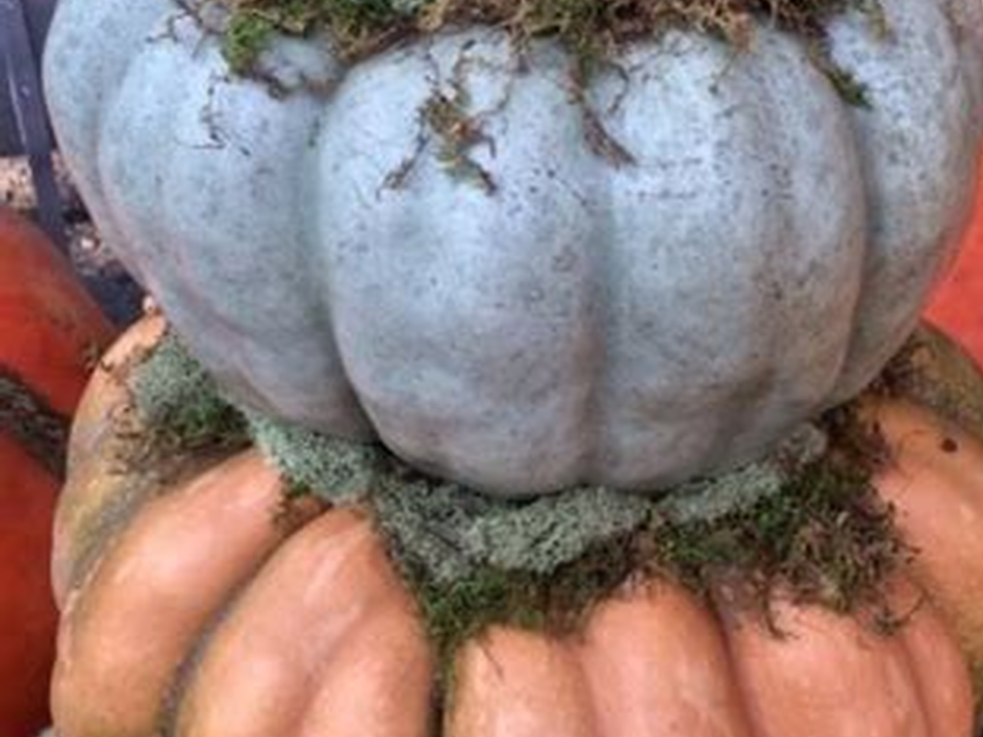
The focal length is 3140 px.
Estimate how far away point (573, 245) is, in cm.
104.5
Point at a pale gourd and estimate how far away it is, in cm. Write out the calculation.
Pixel: (535, 213)
Edges: (80, 188), (959, 232)
Size in pixels = √((959 - 80)² + (232 - 188)²) = 880 px
Real size ≈ 30.1 cm
Distance = focal length · real size / size in pixels = 3140 · 30.1 / 880 = 107.4 cm
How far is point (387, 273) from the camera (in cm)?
105.1
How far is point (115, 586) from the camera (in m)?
1.201
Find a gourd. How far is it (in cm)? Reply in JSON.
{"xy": [519, 735], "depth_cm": 114.0}
